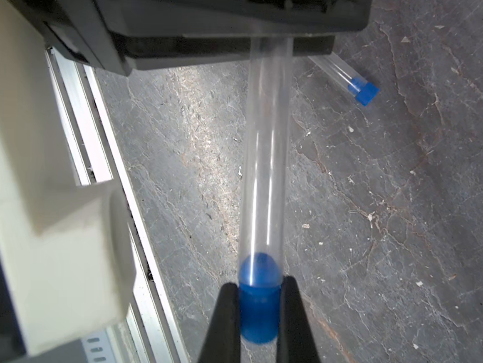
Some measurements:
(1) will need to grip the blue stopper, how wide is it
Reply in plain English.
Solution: A gripper closing on the blue stopper needs an opening of about 1.3 cm.
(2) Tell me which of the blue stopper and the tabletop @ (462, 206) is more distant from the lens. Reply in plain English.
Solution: Of the blue stopper and the tabletop, the one sitting further away is the tabletop.
